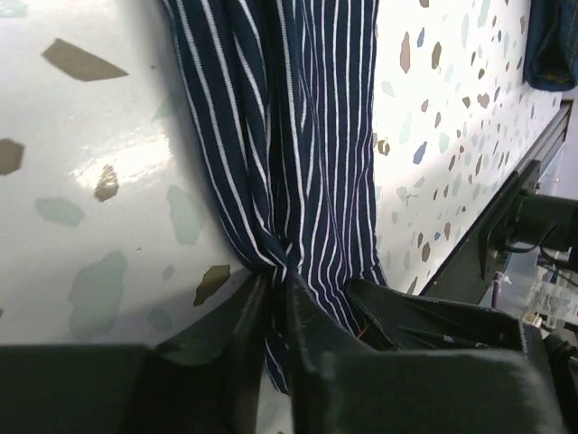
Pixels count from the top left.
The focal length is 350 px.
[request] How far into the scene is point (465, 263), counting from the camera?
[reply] Roughly 0.361 metres
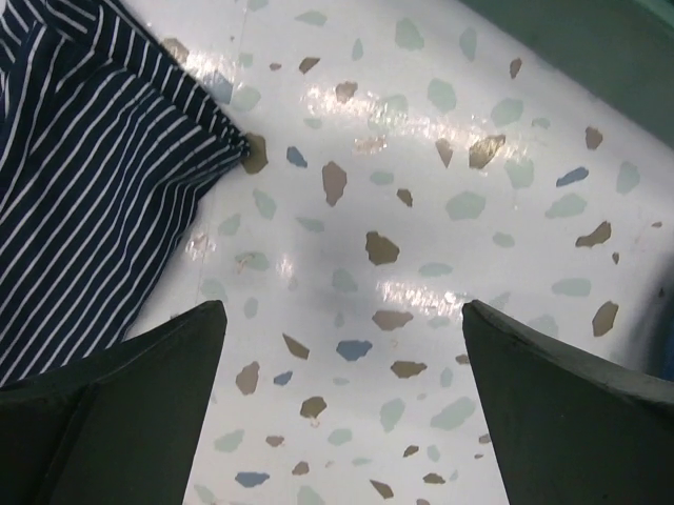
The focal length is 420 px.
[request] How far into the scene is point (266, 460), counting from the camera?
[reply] Roughly 0.240 metres
